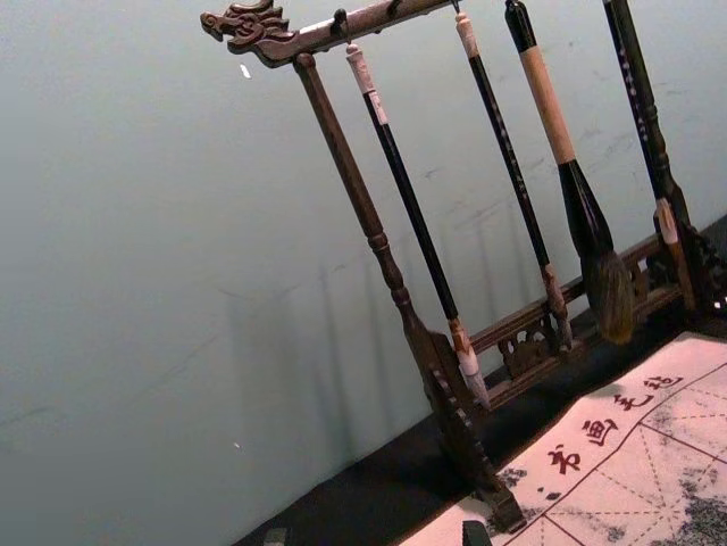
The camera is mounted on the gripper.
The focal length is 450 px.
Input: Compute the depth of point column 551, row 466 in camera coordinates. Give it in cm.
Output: 25.3cm.
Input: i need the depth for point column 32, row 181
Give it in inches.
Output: 12.4in.
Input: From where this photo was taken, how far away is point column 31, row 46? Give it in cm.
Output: 30.5cm.
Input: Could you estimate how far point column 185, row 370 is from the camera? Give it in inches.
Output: 14.4in.
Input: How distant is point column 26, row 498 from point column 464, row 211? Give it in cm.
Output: 42.9cm.
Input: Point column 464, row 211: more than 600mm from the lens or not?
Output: No.
